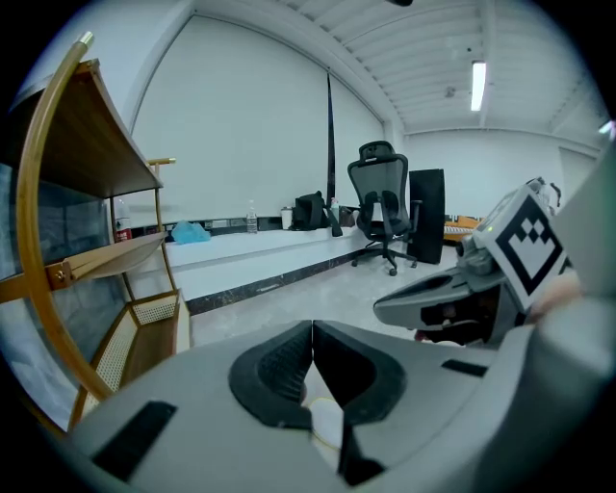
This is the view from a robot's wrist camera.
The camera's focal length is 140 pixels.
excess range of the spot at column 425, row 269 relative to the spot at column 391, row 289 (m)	0.319
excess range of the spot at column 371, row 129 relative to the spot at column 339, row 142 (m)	0.506
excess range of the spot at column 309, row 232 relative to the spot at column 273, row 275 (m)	0.156
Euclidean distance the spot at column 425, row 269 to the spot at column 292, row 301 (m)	1.360
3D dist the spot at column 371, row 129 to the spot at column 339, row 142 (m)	1.196
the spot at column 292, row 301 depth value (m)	0.832
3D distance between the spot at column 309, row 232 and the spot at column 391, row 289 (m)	0.737
